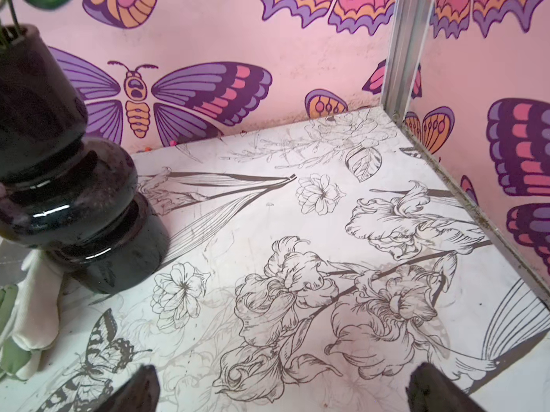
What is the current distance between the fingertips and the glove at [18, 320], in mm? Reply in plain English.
Straight-line range from the fingertips to the glove at [18, 320]: 208 mm.
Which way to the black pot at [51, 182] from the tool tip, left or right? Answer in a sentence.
With the gripper as reference, the black pot at [51, 182] sits to the left.
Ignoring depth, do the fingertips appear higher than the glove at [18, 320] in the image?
No.
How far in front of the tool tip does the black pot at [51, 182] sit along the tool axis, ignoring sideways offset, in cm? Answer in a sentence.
To be level with the black pot at [51, 182], the gripper must still advance 11.5 cm.
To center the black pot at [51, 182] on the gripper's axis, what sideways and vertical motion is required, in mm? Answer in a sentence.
The sideways and vertical offset from the gripper's axis to the black pot at [51, 182] is 166 mm left and 33 mm up.
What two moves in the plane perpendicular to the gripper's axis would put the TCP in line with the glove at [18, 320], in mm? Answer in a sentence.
In gripper coordinates, pointing the fingers straight at the glove at [18, 320] calls for a shift of 188 mm left and 47 mm down.
